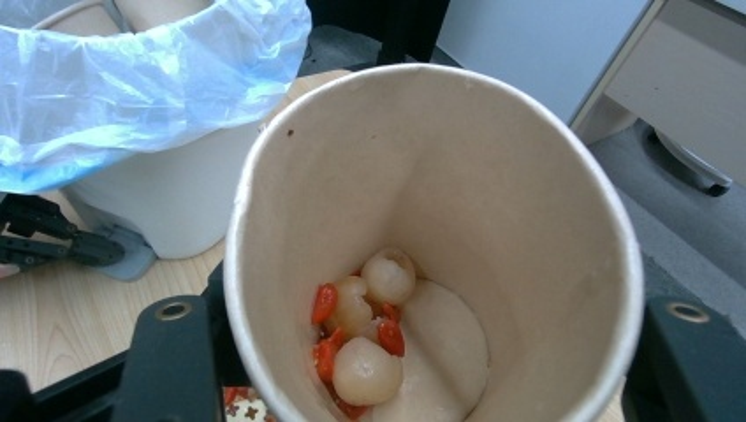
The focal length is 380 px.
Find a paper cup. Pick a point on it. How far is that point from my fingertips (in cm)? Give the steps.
Where the fingertips would meet: pixel (402, 239), depth ≈ 11.2 cm
Paper cup: pixel (416, 160), depth ≈ 11.7 cm
Ahead = object depth - fingertip depth = 11.7 - 11.2 = 0.5 cm
Right of the fingertips ≈ 0.5 cm
Down from the fingertips ≈ -2.4 cm
Distance = sqrt(ahead^2 + right^2 + down^2) = sqrt(0.5^2 + 0.5^2 + (-2.4)^2) = 2.5 cm
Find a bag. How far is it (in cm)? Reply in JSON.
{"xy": [113, 97], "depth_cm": 21.3}
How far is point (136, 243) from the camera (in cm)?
37.8
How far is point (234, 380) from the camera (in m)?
0.072
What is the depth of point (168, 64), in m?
0.219
